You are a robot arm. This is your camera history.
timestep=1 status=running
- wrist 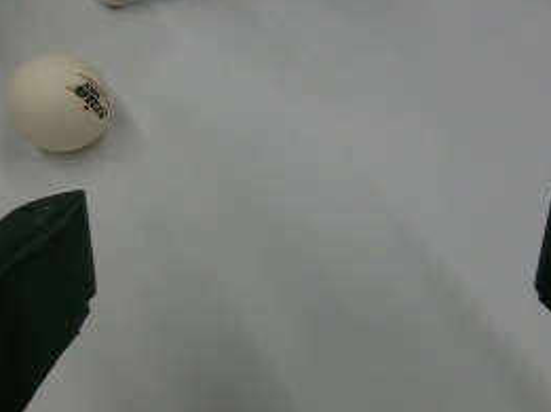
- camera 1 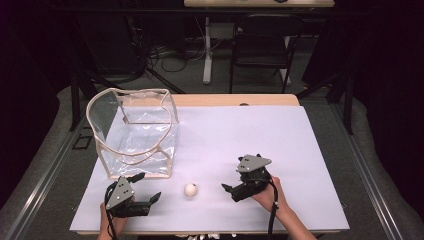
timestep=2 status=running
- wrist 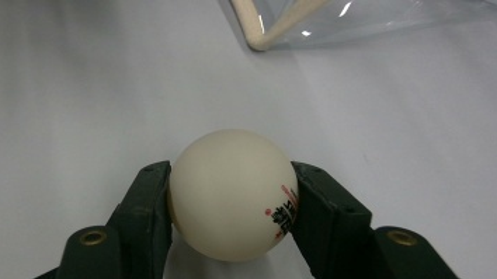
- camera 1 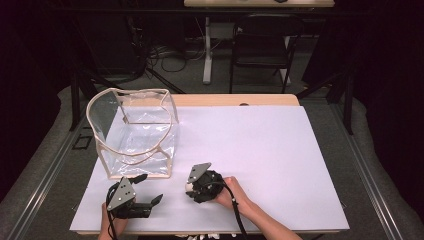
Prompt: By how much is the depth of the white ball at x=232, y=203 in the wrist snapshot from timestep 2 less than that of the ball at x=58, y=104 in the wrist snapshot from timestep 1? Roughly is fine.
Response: 10 centimetres.

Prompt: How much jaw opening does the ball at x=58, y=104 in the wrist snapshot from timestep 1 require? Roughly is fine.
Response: 3 centimetres.

